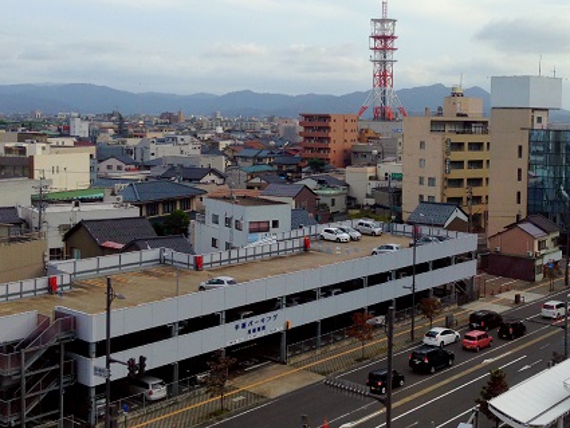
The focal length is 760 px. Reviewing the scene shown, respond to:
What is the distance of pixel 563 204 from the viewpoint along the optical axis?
65.9 m

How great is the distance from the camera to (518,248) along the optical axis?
5658 cm

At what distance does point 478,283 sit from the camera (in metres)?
52.6

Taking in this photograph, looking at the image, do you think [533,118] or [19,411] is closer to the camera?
[19,411]

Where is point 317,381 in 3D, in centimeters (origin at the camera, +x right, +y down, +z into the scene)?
(143, 728, 3350)

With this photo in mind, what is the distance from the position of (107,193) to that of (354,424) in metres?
57.6

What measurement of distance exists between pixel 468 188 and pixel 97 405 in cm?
5240

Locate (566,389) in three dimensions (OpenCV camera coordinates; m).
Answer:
(8.90, 5.56, 23.75)

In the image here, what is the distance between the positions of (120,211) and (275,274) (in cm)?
2472

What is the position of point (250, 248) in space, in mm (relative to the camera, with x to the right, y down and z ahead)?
(-1910, 1923, 42637)

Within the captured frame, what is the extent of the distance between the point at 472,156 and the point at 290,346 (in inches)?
1683

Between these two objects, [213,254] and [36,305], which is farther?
[213,254]

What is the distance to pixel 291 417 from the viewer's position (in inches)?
1152

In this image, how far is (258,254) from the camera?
4303 cm

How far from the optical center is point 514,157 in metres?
67.0

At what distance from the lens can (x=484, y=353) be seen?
37110mm

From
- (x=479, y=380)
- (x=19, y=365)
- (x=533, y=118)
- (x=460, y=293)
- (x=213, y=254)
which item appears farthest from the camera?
(x=533, y=118)

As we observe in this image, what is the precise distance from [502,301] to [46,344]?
30.9 m

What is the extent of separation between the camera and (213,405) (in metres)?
30.7

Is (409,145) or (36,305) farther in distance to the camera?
(409,145)

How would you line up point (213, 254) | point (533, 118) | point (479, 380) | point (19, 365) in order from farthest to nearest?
point (533, 118), point (213, 254), point (479, 380), point (19, 365)

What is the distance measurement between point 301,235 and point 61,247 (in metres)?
17.7

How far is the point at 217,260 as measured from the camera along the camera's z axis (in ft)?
133
